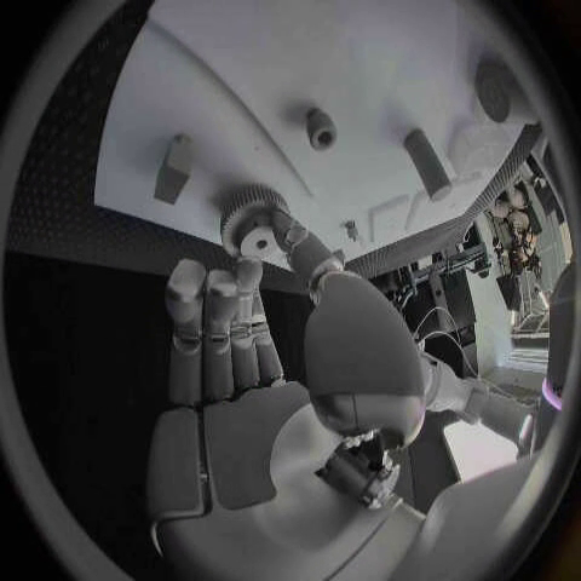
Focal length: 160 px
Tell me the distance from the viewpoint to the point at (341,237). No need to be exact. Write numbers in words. nine inches
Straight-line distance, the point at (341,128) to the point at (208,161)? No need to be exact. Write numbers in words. three inches
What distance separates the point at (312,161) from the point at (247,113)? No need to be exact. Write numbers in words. two inches
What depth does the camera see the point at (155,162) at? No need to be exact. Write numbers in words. three inches
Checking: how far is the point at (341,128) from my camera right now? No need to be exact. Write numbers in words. three inches
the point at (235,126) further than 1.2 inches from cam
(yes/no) yes
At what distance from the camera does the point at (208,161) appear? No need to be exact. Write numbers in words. three inches
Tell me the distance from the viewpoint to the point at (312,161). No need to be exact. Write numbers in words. three inches
